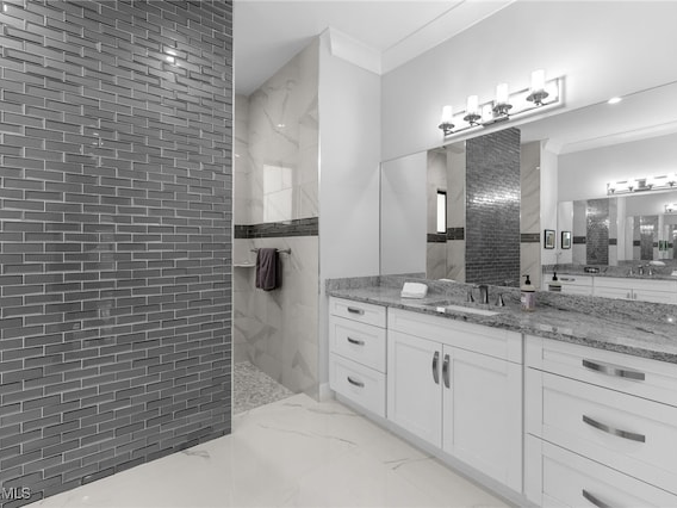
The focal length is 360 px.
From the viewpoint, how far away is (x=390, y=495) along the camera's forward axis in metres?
1.77

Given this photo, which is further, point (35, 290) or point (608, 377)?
point (35, 290)

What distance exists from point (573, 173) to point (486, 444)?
1517 millimetres

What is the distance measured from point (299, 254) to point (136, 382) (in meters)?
1.45

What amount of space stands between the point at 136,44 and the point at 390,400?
253 centimetres

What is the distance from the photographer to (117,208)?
6.31 ft

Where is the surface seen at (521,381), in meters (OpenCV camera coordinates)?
(0.81, 0.57, 1.65)

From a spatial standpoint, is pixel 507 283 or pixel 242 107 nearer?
pixel 507 283

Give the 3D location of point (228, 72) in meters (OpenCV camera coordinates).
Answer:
(-0.70, -1.15, 2.30)

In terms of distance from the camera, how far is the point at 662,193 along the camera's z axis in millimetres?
1806

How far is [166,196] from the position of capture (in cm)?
208

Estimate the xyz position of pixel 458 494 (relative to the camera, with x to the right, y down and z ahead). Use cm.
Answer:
(58, 117, 179)

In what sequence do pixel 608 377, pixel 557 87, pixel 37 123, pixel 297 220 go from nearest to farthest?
1. pixel 608 377
2. pixel 37 123
3. pixel 557 87
4. pixel 297 220

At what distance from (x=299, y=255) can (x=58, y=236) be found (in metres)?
1.62

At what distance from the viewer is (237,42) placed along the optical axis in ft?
9.21

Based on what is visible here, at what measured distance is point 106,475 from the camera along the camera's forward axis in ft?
6.23

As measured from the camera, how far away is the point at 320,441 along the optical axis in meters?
2.24

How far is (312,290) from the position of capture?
284 centimetres

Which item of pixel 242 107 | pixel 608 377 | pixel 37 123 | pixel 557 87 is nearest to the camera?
pixel 608 377

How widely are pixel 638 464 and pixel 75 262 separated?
254 cm

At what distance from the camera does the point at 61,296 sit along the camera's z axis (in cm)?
177

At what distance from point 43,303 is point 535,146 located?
109 inches

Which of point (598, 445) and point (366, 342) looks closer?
point (598, 445)
